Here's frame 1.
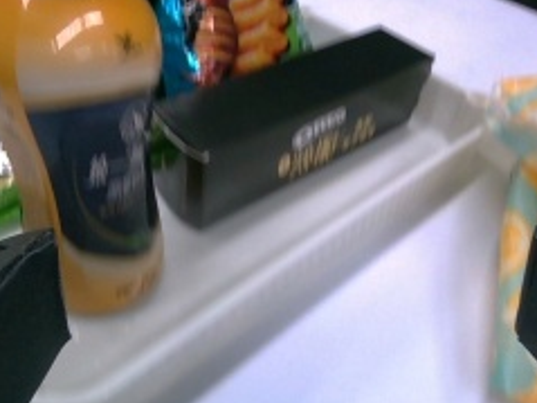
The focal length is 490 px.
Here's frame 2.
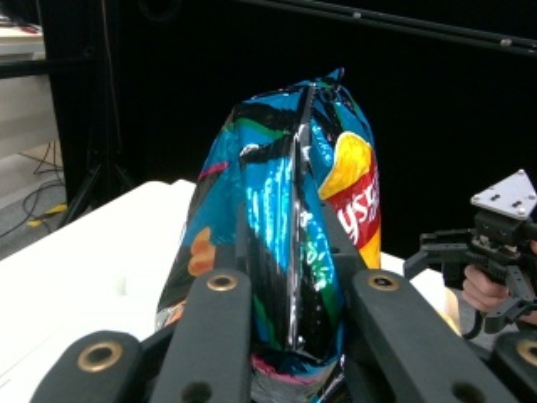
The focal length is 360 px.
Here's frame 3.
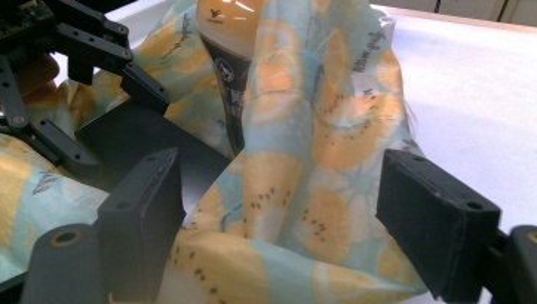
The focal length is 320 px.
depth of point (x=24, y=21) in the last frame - 18 cm
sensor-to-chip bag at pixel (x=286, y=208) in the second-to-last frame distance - 9 cm
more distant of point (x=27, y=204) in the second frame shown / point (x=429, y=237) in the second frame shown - Point (x=27, y=204) in the second frame shown
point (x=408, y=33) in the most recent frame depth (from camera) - 39 cm
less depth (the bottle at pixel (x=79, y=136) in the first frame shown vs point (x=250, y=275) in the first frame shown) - The bottle at pixel (x=79, y=136) in the first frame shown
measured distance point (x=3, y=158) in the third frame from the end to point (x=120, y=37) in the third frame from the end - 13 cm
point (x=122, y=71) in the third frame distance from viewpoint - 22 cm
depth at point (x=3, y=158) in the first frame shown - 24 cm
